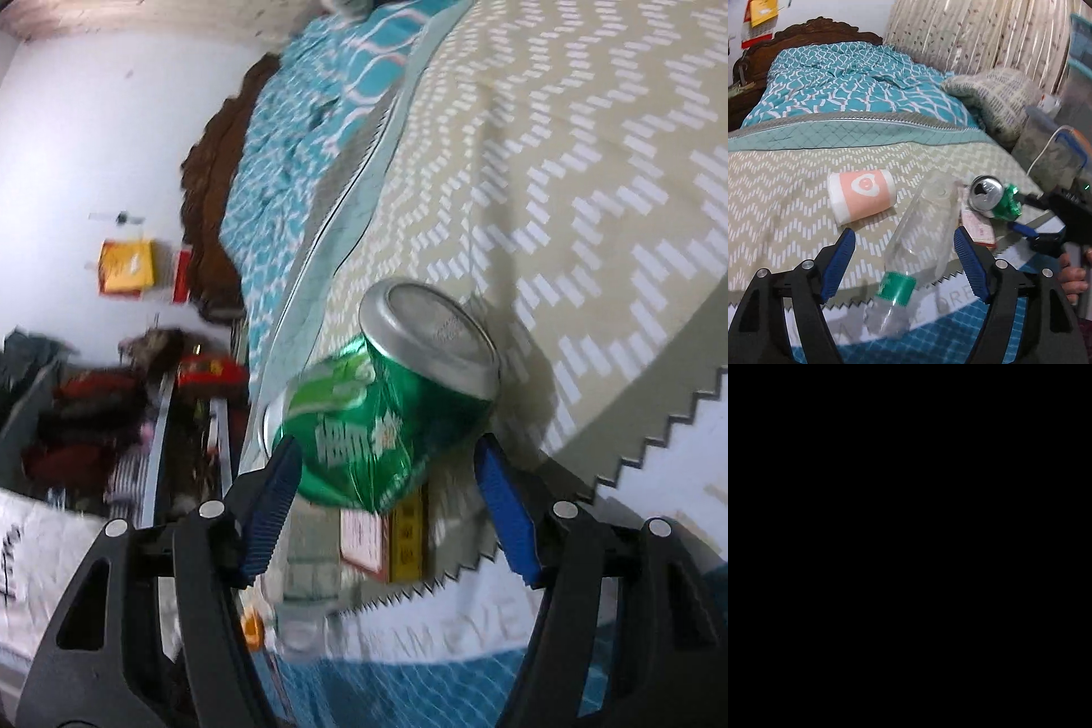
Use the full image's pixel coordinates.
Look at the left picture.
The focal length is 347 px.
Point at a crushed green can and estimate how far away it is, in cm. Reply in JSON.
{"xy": [382, 404], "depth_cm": 11.0}
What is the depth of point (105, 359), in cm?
189.2
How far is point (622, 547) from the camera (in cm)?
6.0
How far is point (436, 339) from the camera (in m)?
0.11
